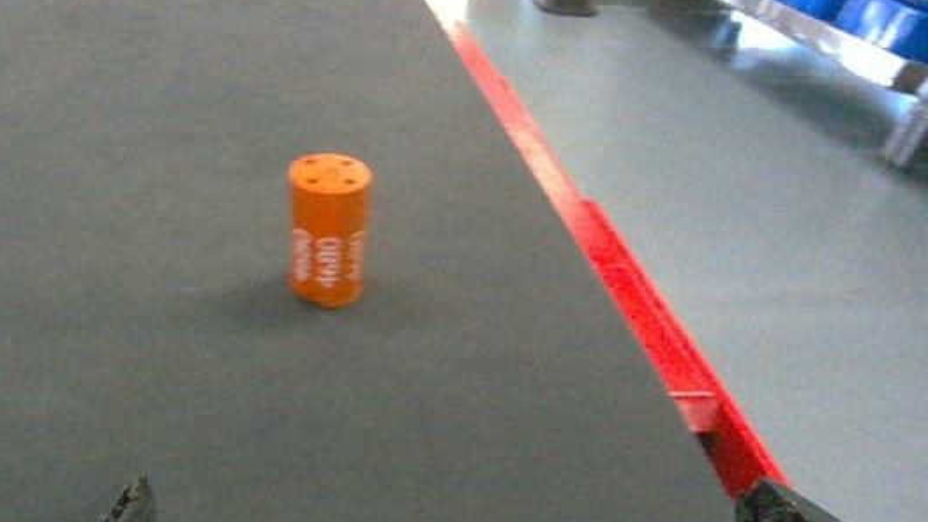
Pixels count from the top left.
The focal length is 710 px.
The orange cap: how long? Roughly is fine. 90 mm
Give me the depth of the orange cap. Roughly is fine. 397 mm
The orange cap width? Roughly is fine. 43 mm
